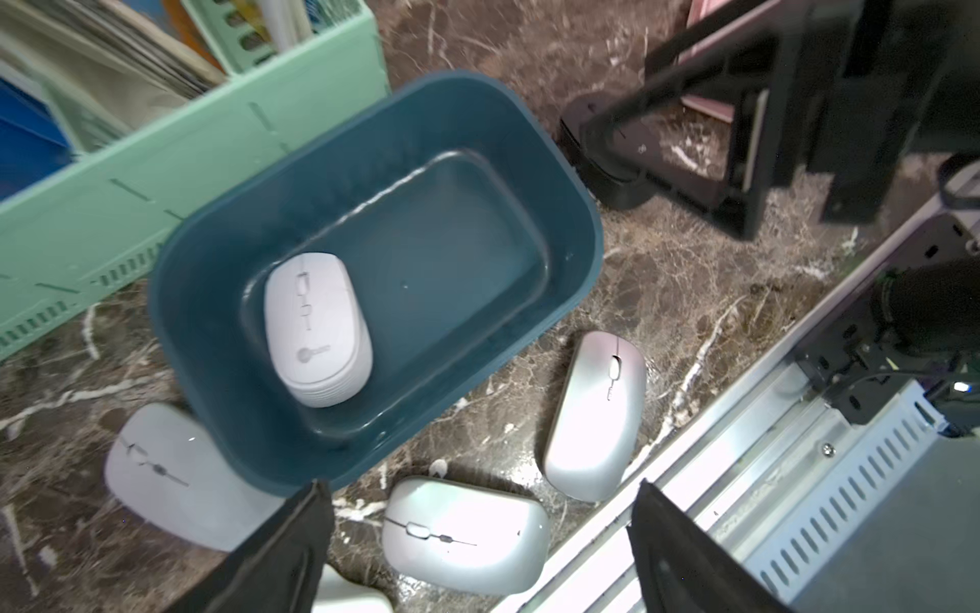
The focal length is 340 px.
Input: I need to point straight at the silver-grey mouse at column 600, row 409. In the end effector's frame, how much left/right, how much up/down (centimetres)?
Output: 8.5 centimetres to the right / 8.1 centimetres down
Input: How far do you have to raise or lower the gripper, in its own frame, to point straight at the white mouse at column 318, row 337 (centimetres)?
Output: 2.9 centimetres down
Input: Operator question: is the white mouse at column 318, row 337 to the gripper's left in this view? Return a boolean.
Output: true
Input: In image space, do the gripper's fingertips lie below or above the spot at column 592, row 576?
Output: above
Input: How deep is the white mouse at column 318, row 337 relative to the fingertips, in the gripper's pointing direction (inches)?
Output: around 5.0 inches
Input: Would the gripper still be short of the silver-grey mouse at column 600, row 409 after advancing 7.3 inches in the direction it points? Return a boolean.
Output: false
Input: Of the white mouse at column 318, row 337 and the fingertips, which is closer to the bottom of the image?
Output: the fingertips
